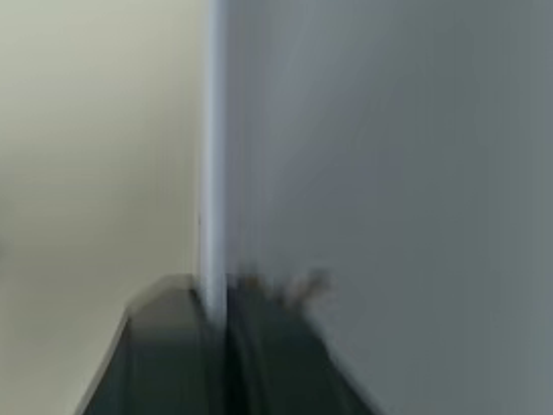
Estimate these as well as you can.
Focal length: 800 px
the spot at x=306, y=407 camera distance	2.8 inches
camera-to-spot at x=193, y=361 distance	2.9 inches
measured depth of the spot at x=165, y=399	2.7 inches
